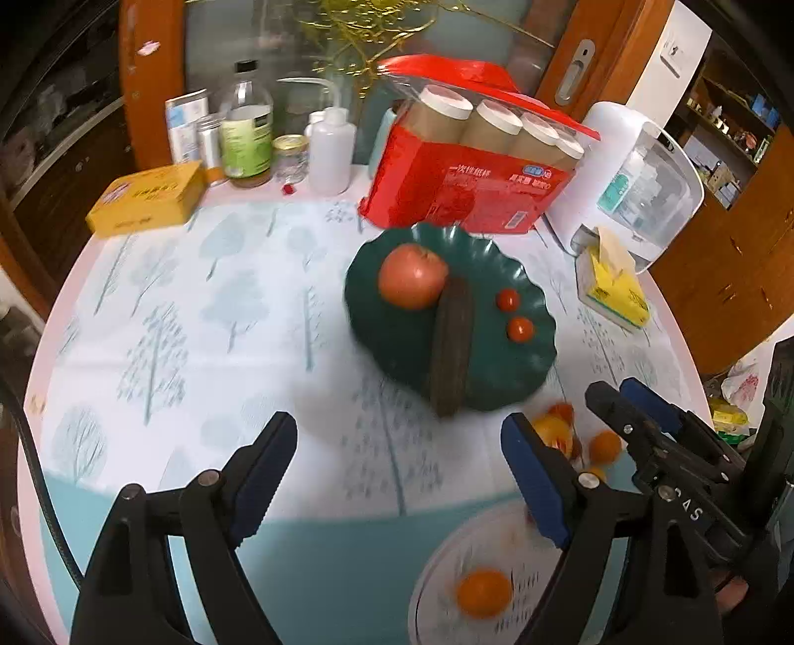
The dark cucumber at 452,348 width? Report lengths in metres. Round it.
It's about 0.03 m across.
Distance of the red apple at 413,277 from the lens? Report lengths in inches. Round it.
The depth is 11 in.
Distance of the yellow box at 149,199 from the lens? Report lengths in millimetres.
Maybe 277 mm.
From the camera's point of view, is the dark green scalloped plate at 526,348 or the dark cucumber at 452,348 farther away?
My answer is the dark green scalloped plate.
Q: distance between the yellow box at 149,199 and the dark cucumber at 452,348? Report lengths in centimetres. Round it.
Around 42 cm.
